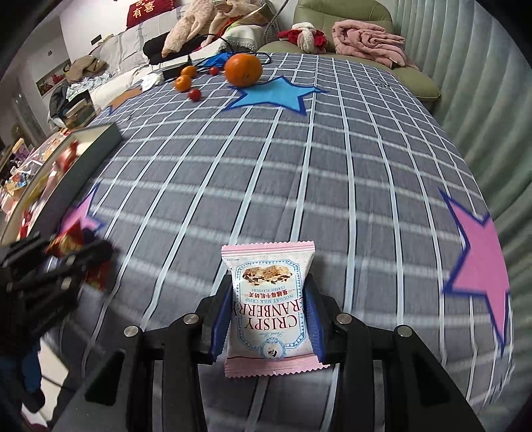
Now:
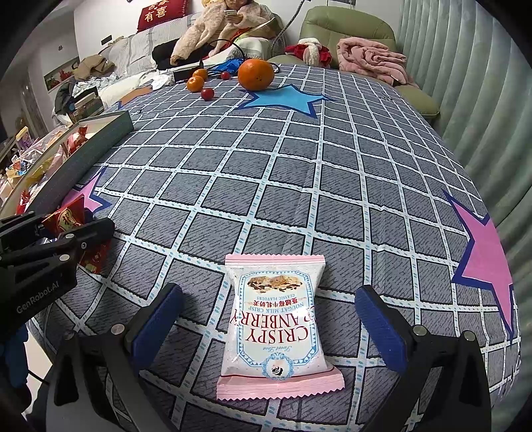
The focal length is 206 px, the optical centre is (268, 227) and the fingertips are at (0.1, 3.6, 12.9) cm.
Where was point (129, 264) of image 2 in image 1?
[128, 282]
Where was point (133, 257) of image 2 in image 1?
[132, 274]
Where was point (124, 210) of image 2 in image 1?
[118, 229]
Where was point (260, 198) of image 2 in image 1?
[243, 216]
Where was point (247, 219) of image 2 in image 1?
[232, 237]
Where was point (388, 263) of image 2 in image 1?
[372, 275]
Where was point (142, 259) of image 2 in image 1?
[140, 276]
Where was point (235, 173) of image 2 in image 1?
[220, 188]
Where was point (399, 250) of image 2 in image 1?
[386, 261]
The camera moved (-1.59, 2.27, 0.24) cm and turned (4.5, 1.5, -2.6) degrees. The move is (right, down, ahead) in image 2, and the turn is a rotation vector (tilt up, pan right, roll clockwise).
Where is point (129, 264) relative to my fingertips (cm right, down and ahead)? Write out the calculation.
In image 1: (128, 282)
Lens distortion: too large to triangulate
Estimated depth ≈ 11.8 cm
Right of the camera ≈ -9.7 cm
Down from the camera ≈ 2.6 cm
From the fingertips = (right, down, depth) - fingertips = (-9.7, 2.6, 11.8) - (0.1, 3.6, 12.9) = (-9.8, -1.0, -1.1) cm
Between the fingers? no
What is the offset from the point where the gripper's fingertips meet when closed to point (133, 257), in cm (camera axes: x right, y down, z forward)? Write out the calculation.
In image 1: (132, 274)
Lens distortion: too large to triangulate
Estimated depth ≈ 12.2 cm
Right of the camera ≈ -9.5 cm
Down from the camera ≈ 2.1 cm
From the fingertips = (right, down, depth) - fingertips = (-9.5, 2.1, 12.2) - (0.1, 3.6, 12.9) = (-9.6, -1.5, -0.7) cm
Between the fingers? no
